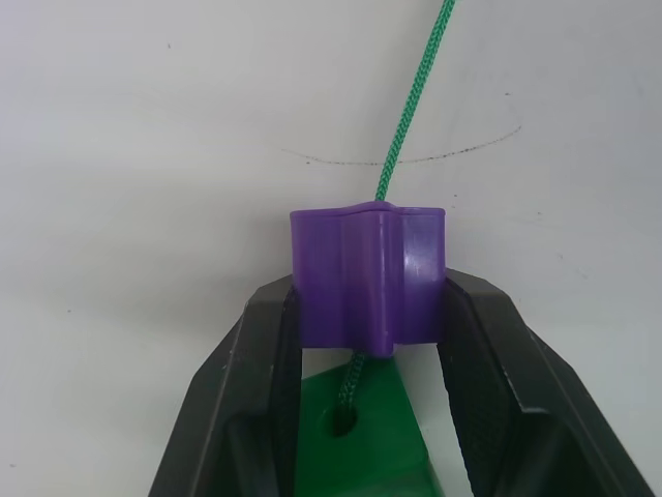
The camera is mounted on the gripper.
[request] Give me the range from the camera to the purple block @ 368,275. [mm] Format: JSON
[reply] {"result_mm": 81}
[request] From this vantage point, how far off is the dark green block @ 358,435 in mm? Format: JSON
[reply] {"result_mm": 87}
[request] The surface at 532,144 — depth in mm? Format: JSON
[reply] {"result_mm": 102}
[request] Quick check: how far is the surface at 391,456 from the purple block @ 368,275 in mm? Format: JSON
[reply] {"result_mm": 37}
